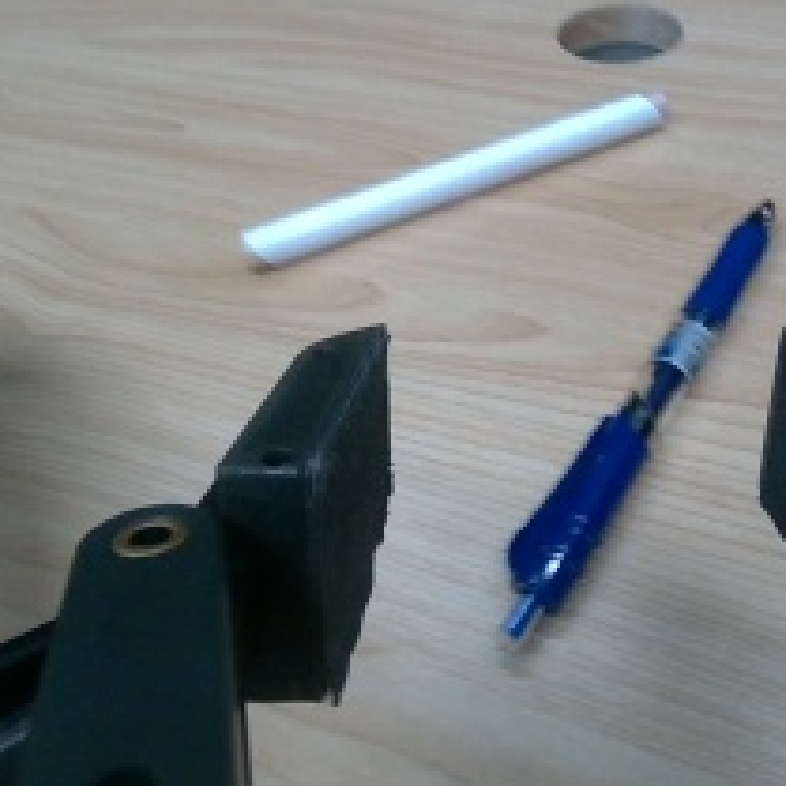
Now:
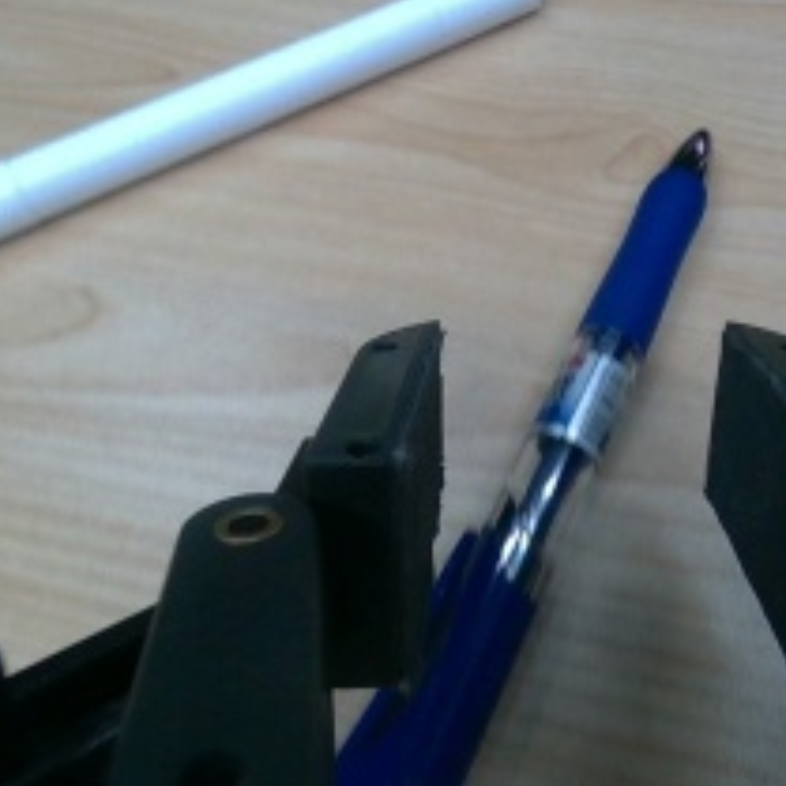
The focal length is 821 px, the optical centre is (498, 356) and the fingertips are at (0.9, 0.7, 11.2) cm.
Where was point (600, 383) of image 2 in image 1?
[693, 336]
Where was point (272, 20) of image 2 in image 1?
[480, 129]
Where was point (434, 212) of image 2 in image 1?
[587, 247]
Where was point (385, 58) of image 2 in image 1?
[557, 153]
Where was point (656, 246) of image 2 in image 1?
[732, 269]
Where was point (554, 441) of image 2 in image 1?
[664, 364]
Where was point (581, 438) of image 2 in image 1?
[680, 364]
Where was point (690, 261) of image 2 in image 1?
[754, 280]
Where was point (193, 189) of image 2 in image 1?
[433, 228]
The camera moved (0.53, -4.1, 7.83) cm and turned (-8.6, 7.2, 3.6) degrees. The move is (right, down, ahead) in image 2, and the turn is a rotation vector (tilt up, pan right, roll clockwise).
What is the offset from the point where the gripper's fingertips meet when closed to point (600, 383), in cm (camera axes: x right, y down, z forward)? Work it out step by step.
Same point in image 1: (693, 336)
Lens distortion: small
With the camera's turn undone = (693, 336) rotated by (8.6, -7.2, -3.6) degrees = (583, 204)
Shift in y = 204 - 383 = -179 px
Pixels from centre = 204 - 356 = -152 px
Depth = (focal length × move down - pixels from centre × move ahead) / shift = (821 × (-4.1) - (-152) × 7.83) / (-179) = (-3366.1 - (-1190.16)) / (-179) = -2175.94 / (-179) = 12.2 cm
Right of the camera = (x - centre x) × depth / focal length = (600 - 498) × 12.2 / 821 = 1.5 cm
Down from the camera = (y - centre y) × depth / focal length = (383 - 356) × 12.2 / 821 = 0.4 cm
Offset = (right, down, depth) - fingertips = (1.5, 0.4, 12.2) - (0.9, 0.7, 11.2) = (0.6, -0.3, 1.0) cm
Between the fingers? maybe
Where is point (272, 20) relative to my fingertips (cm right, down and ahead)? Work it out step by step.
Same point in image 1: (480, 129)
Lens distortion: small
With the camera's turn undone = (480, 129) rotated by (8.6, -7.2, -3.6) degrees = (353, -9)
Shift in x = 353 - 272 = 81 px
Pixels from centre = 353 - 498 = -145 px
Depth = (focal length × move right - pixels from centre × move ahead) / shift = (821 × 0.53 - (-145) × 7.83) / 81 = (435.13 - (-1135.35)) / 81 = 1570.48 / 81 = 19.4 cm
Right of the camera = (x - centre x) × depth / focal length = (272 - 498) × 19.4 / 821 = -5.3 cm
Down from the camera = (y - centre y) × depth / focal length = (20 - 356) × 19.4 / 821 = -7.9 cm
Offset = (right, down, depth) - fingertips = (-5.3, -7.9, 19.4) - (0.9, 0.7, 11.2) = (-6.2, -8.6, 8.2) cm
Between the fingers? no
